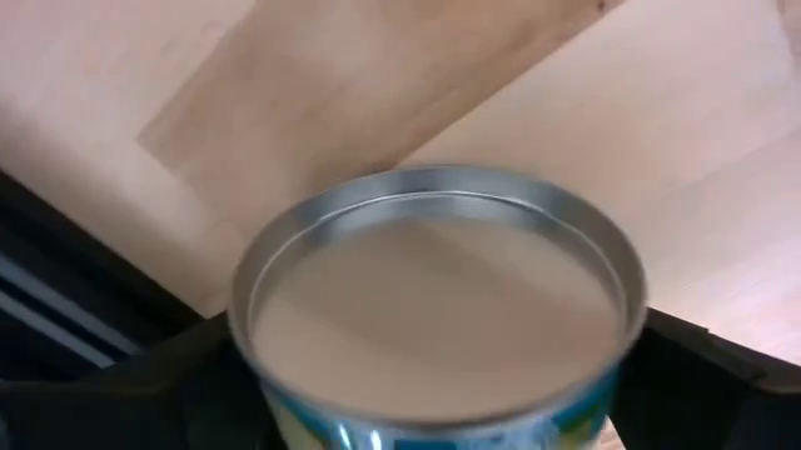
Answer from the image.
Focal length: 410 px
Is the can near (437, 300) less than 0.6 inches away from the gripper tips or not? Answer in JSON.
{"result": false}
